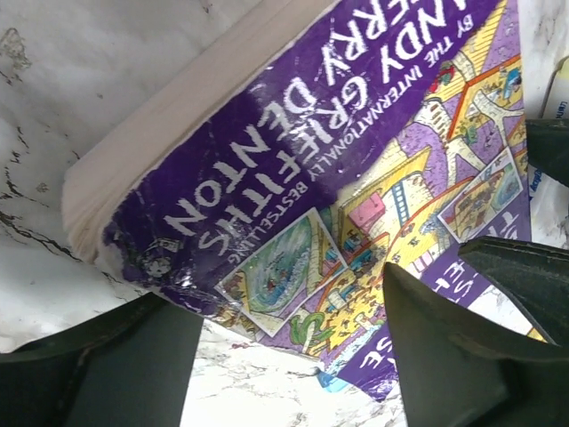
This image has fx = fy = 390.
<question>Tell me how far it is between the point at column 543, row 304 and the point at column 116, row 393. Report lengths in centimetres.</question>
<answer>Approx. 15.0 centimetres</answer>
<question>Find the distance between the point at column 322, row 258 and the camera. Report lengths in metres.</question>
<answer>Approx. 0.130 metres</answer>
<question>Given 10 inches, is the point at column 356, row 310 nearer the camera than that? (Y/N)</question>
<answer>Y</answer>
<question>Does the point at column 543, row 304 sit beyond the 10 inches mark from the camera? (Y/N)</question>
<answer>N</answer>
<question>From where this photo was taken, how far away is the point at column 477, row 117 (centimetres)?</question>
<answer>Approx. 12.6 centimetres</answer>
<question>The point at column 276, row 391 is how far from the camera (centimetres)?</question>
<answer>Approx. 25.1 centimetres</answer>
